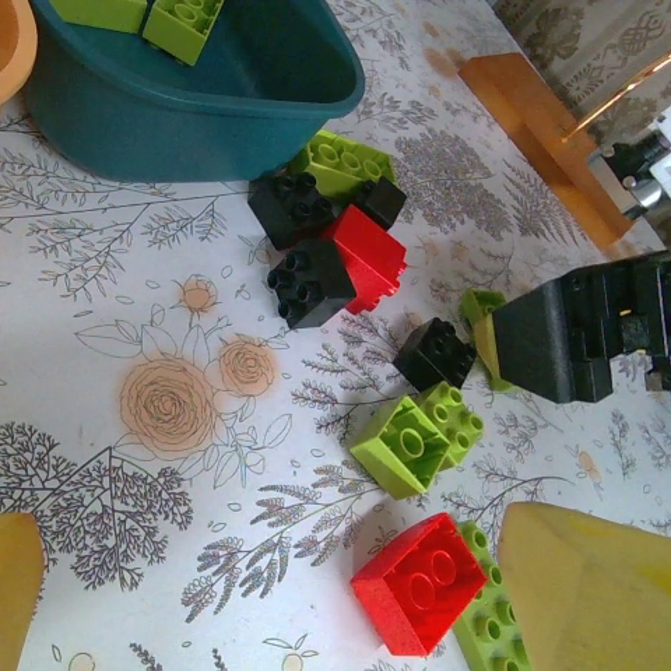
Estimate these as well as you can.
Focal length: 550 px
If this photo were rotated 360 degrees, which side would the green lego at (488, 632) be on, left or right? Answer in JSON. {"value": "right"}
Is the gripper's horizontal pixel coordinate smaller or larger than the green lego at (488, 632)'s, when x is measured from the left edge of the camera image? Answer in JSON. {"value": "smaller"}
